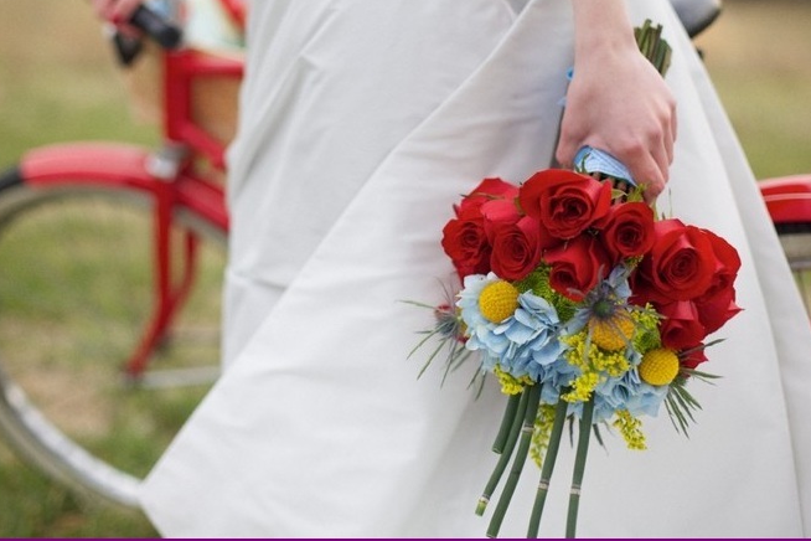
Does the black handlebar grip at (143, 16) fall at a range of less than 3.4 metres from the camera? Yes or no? Yes
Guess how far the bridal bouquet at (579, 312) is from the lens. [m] 1.11 metres
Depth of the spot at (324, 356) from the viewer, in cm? 127 centimetres
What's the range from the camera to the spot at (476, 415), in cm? 127 centimetres
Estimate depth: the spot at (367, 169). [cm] 128 centimetres
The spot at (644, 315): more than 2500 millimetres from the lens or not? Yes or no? No
